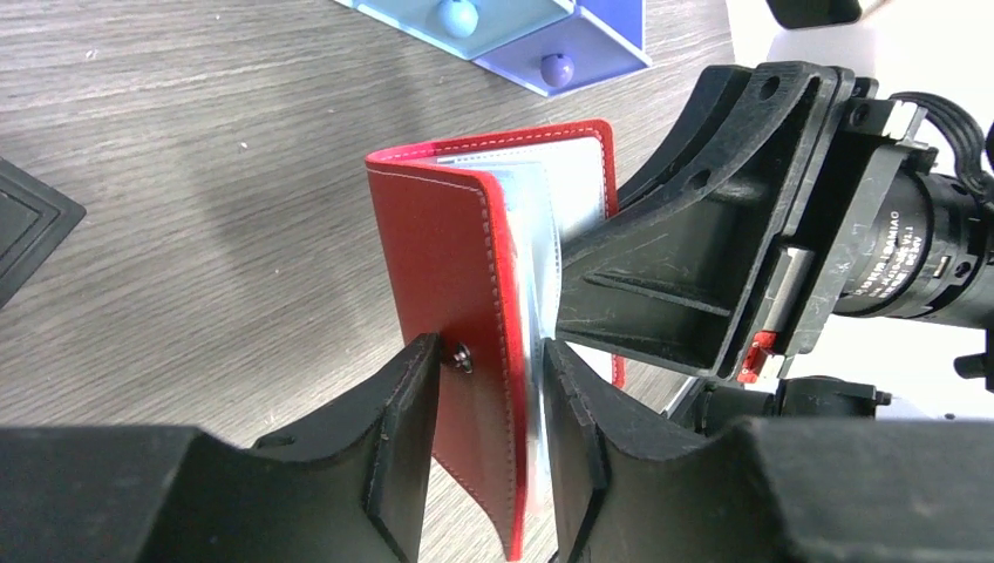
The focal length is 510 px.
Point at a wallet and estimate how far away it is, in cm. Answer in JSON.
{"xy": [484, 198], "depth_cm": 11.5}
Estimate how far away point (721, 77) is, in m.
0.173
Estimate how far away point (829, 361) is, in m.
0.697
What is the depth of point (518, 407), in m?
0.127
